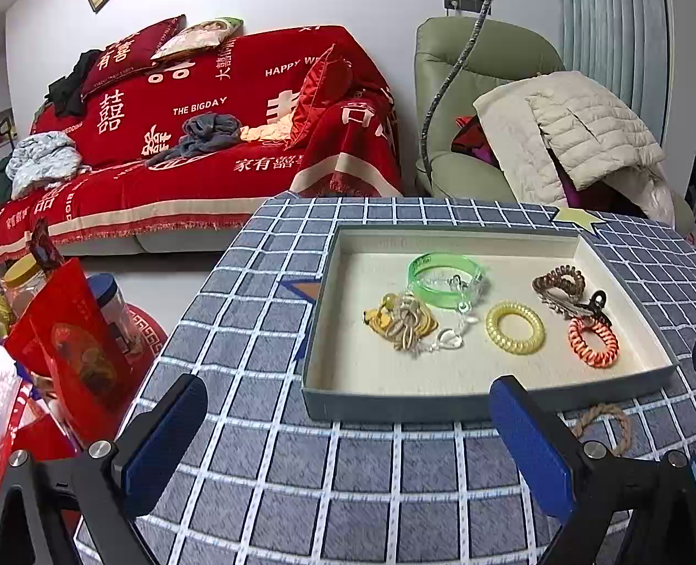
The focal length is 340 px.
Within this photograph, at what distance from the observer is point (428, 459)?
18.2 cm

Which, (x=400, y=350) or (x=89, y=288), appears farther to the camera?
(x=89, y=288)

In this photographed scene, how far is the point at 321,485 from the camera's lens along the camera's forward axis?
172mm

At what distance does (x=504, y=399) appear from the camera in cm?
9.7

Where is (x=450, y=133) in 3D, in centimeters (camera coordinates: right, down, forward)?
(35.2, -50.9, 104.5)

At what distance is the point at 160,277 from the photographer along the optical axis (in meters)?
1.310

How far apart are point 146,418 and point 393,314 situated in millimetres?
218

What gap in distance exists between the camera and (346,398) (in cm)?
18.9

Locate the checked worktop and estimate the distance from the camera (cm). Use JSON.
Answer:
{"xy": [256, 525], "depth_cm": 15.0}

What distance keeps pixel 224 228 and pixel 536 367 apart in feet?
3.511

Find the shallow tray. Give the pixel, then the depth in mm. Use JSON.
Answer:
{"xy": [399, 407], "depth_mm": 190}

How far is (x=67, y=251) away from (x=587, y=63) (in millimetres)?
2736

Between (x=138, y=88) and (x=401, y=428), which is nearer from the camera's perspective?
(x=401, y=428)

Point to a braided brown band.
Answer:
(605, 426)

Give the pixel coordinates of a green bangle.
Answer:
(445, 280)

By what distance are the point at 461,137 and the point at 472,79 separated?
381 millimetres

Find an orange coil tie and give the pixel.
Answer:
(594, 341)

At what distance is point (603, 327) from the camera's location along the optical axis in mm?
239

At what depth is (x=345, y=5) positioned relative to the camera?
1327 mm

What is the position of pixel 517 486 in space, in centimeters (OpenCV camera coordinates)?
(10.2, 12.3, 15.8)

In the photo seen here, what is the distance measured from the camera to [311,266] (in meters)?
0.357

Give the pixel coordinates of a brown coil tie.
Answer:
(559,280)

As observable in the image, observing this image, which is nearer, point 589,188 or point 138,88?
point 589,188
